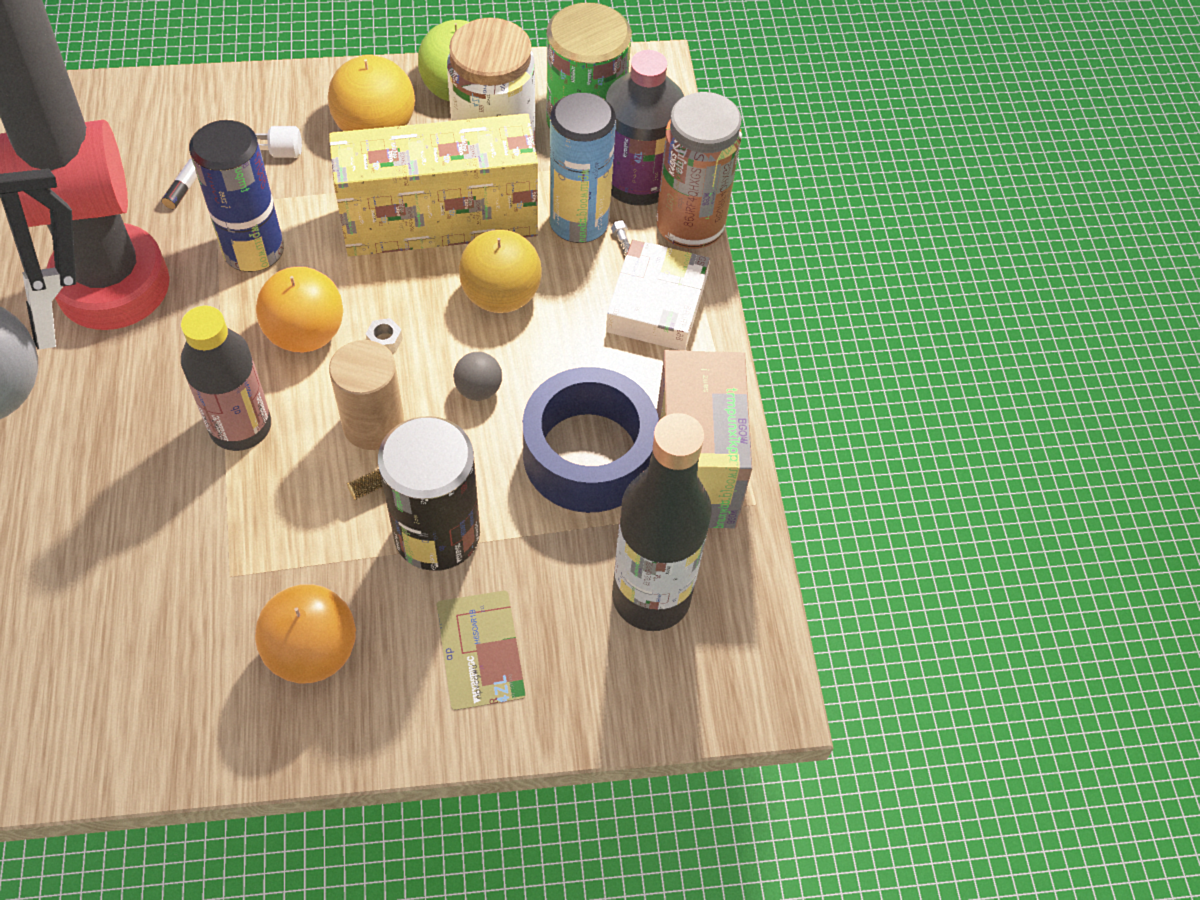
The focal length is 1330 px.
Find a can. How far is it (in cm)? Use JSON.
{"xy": [237, 194], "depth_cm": 105.4}
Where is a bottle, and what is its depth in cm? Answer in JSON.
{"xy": [223, 380], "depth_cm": 96.8}
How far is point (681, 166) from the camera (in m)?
1.084
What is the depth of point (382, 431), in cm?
103.4
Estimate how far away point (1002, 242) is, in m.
2.119
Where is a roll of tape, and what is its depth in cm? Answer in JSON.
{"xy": [587, 400], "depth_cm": 106.1}
